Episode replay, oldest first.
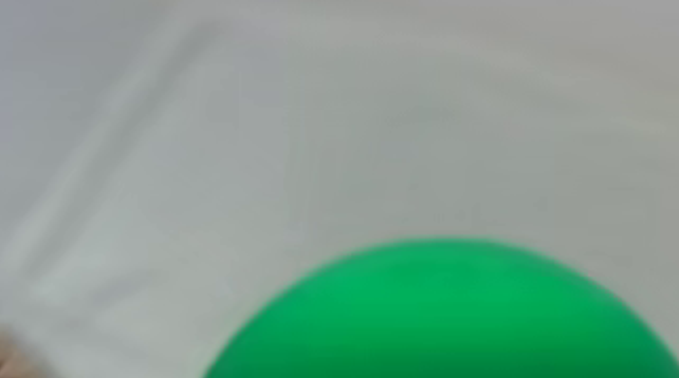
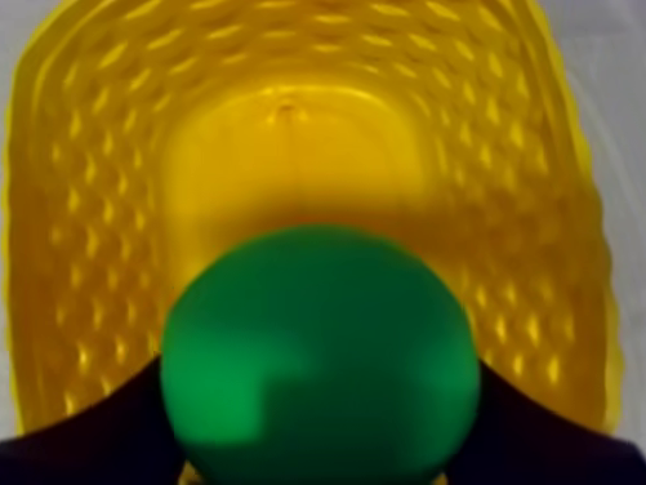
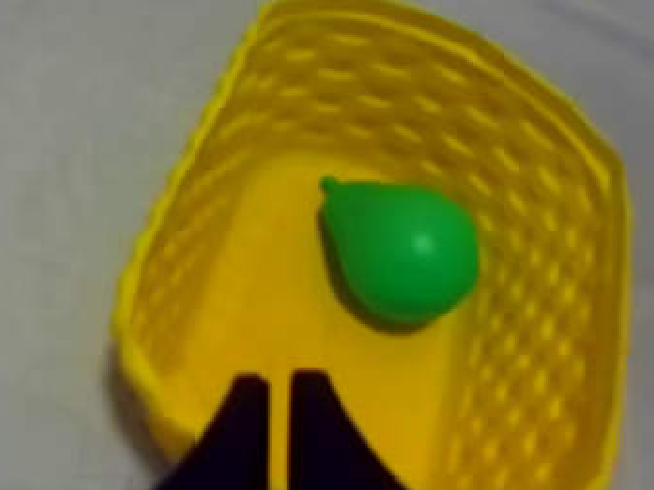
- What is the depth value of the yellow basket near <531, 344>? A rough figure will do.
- Close to 31 cm.
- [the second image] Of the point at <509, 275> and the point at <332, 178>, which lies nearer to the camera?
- The point at <509, 275> sits closer.
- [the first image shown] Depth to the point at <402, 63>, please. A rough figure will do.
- That's 45 cm.
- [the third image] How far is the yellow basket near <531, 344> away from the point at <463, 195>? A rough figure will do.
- Just about 9 cm.
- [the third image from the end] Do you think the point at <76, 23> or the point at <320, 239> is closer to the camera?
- Should be the point at <320, 239>.
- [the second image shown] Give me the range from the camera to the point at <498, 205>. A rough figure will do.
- That's 19 cm.
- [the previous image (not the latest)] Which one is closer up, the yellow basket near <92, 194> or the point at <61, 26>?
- Going with the point at <61, 26>.
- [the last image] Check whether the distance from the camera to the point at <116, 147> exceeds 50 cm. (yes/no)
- No
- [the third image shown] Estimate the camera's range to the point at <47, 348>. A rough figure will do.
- 28 cm, roughly.
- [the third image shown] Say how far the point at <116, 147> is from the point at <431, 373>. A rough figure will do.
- ~18 cm
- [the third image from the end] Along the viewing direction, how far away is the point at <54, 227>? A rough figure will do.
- Roughly 40 cm from the viewpoint.
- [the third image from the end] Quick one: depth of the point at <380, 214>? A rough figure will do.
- Looks like 40 cm.
